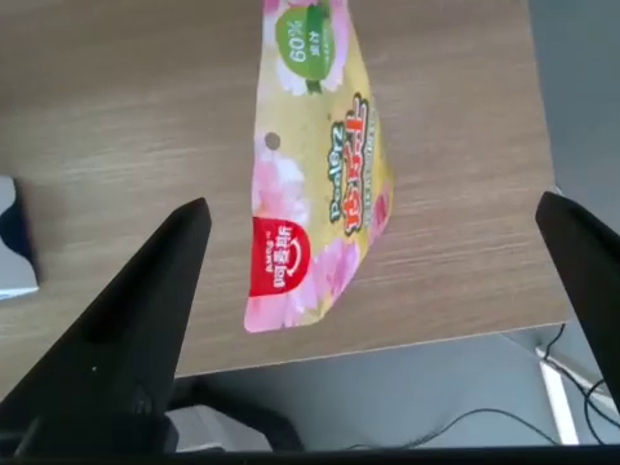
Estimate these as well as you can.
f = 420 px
Q1. The point at 29,296 closer than 1 m to the lens? Reply YES or NO.
A1. YES.

Q2. Distance of the point at 611,195 from the lens? Tell me briefly.
A2. It's roughly 1.058 m from the lens.

Q3. Tell me which of the point at 113,313 and the point at 47,129 sits nearer to the lens. Tell me briefly.
A3. The point at 113,313 is closer.

Q4. Along the viewing direction, how far away is the point at 202,341? Tell me briefly.
A4. That's 0.408 m.

Q5. please estimate depth for the point at 514,301
Tell me briefly.
A5. It's 0.383 m away.

